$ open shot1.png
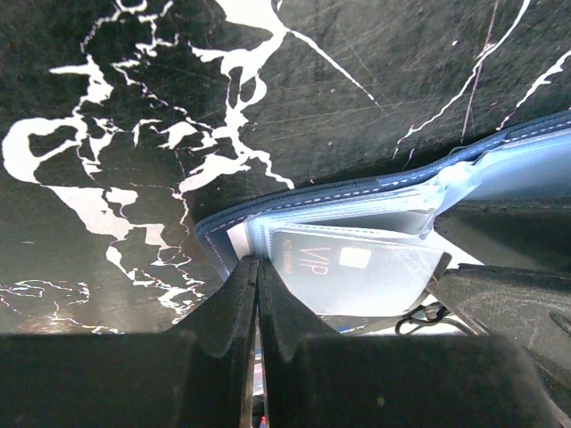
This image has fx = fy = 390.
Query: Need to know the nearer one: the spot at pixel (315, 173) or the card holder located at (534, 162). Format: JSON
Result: {"estimate": "spot at pixel (315, 173)"}
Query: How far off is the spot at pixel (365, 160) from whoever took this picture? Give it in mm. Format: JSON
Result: {"estimate_mm": 115}
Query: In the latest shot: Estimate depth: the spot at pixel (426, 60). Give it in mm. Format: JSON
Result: {"estimate_mm": 86}
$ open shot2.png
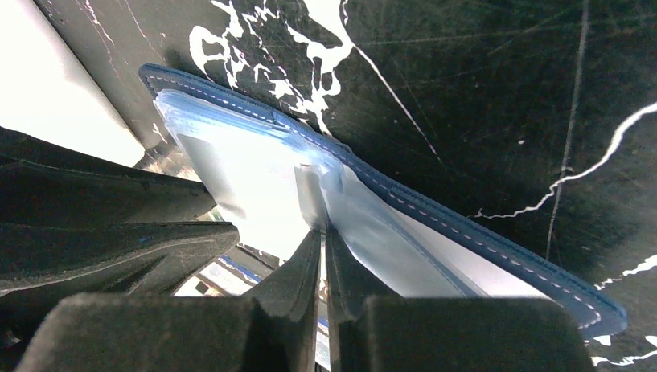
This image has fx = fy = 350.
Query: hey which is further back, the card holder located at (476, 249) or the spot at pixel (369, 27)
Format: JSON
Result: {"estimate": "card holder located at (476, 249)"}
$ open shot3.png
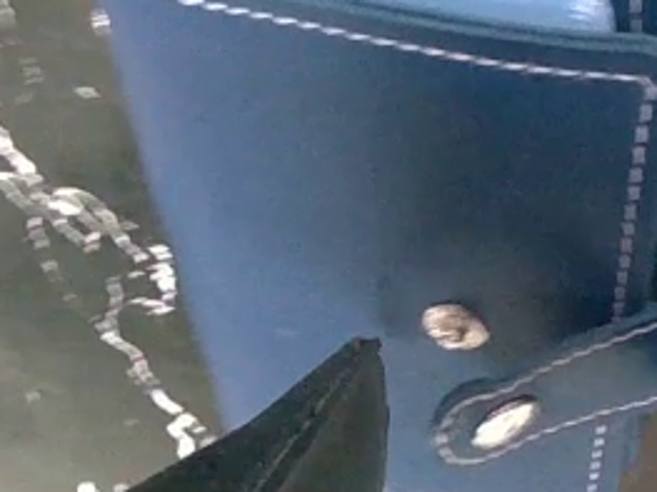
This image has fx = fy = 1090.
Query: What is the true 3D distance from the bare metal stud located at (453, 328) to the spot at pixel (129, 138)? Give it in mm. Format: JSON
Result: {"estimate_mm": 66}
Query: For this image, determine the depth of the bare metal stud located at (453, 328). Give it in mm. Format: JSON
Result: {"estimate_mm": 150}
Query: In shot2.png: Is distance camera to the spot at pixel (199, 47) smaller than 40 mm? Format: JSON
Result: {"estimate": false}
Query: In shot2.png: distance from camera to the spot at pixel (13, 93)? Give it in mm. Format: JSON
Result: {"estimate_mm": 150}
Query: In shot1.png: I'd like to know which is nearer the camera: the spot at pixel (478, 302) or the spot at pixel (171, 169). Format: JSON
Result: {"estimate": "spot at pixel (171, 169)"}
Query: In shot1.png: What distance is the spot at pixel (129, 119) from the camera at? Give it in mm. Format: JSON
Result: {"estimate_mm": 75}
